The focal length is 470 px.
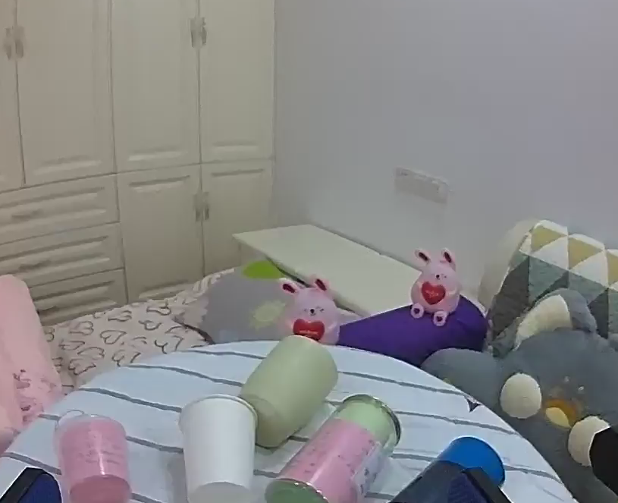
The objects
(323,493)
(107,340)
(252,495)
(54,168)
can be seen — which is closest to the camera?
(323,493)

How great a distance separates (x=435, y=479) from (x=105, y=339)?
1334 mm

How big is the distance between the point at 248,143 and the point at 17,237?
1145mm

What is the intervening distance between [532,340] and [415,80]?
1.00 metres

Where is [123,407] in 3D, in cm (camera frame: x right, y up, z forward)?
(-20.1, -16.7, 46.1)

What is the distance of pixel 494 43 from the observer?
4.112ft

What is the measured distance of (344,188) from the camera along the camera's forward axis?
1.93 meters

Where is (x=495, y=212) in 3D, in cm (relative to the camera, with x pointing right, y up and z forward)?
(57.1, 13.5, 135.7)

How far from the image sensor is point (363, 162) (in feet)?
5.97

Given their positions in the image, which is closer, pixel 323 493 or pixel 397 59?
pixel 323 493

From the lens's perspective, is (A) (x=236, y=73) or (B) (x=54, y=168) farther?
(A) (x=236, y=73)

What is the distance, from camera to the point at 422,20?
4.755ft

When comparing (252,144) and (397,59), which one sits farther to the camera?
(252,144)

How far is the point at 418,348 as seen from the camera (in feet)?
3.19

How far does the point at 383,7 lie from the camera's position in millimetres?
1575

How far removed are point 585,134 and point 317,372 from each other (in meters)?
1.06

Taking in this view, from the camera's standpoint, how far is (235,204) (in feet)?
7.46

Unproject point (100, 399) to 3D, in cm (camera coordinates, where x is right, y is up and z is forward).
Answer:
(-23.4, -16.2, 46.9)

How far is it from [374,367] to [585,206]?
899mm

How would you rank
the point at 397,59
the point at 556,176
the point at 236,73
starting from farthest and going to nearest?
the point at 236,73, the point at 397,59, the point at 556,176

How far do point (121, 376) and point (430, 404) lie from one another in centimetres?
36.9

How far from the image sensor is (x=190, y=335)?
1454 millimetres

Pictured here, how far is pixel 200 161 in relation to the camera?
210.9 cm
